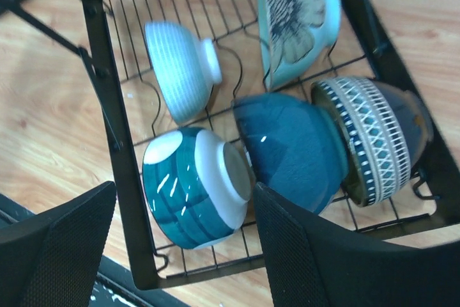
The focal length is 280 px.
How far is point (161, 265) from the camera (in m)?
0.33
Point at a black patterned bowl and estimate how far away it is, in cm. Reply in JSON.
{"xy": [380, 114], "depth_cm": 18.2}
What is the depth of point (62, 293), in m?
0.09
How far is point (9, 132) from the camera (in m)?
0.45
